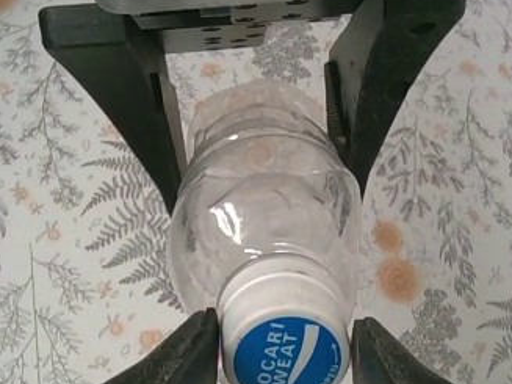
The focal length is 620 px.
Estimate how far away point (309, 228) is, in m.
0.163
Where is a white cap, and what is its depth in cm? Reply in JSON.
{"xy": [282, 311], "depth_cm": 13.2}
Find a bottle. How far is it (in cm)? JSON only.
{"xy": [265, 228], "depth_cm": 15.9}
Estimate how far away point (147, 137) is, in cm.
19.8
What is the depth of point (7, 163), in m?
0.487
